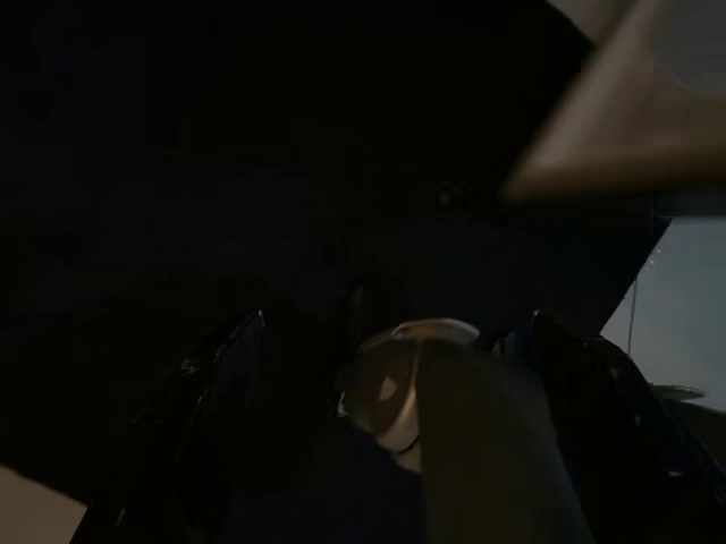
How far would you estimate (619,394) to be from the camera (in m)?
0.076

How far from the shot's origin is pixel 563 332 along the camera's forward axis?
9.5cm

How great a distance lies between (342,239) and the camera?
616 mm

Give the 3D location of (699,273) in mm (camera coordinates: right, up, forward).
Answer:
(608, 0, 815)

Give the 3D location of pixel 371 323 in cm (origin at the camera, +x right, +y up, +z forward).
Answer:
(1.0, -6.8, 62.5)

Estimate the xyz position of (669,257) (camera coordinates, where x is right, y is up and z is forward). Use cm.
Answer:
(54.6, 2.8, 80.3)

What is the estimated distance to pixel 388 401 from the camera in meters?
0.289

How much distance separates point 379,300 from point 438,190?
177 mm

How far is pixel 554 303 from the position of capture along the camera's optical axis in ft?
2.302

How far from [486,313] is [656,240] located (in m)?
0.341

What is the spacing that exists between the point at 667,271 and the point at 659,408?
88.2 centimetres

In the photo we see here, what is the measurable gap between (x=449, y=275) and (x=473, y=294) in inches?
1.85

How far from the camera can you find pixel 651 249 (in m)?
0.753

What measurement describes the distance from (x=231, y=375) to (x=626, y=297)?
2.791ft

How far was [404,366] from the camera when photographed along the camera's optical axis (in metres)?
0.289

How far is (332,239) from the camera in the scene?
0.613 metres

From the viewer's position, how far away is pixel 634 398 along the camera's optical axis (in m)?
0.074
